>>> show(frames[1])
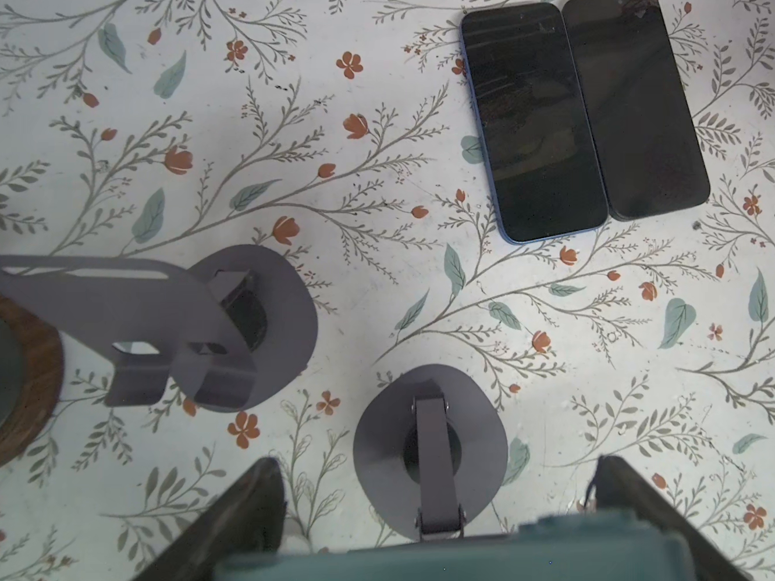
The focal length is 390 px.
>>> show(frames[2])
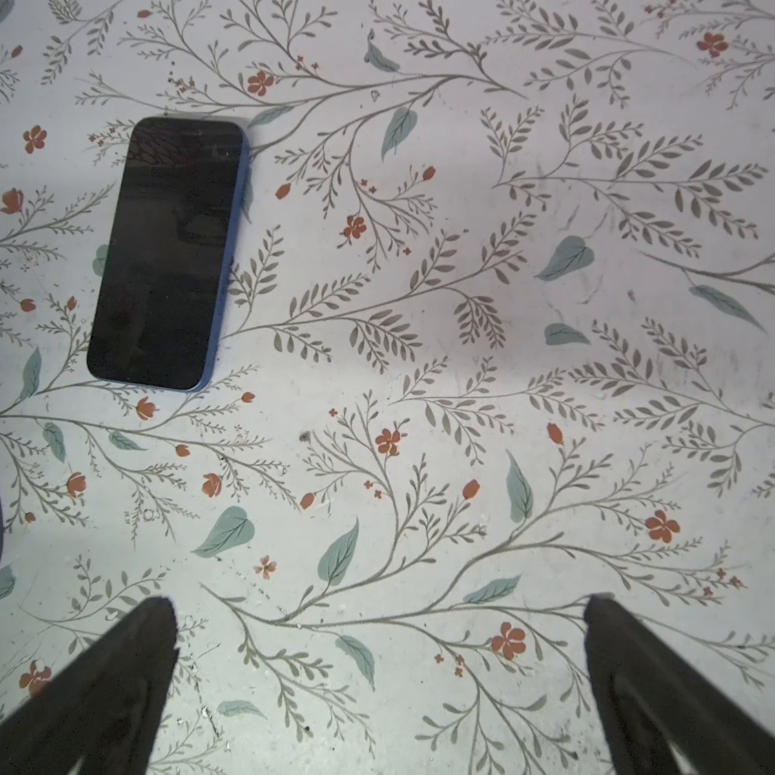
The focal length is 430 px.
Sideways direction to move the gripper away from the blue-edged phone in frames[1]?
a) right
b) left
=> b)
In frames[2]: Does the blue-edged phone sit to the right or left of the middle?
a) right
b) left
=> b)
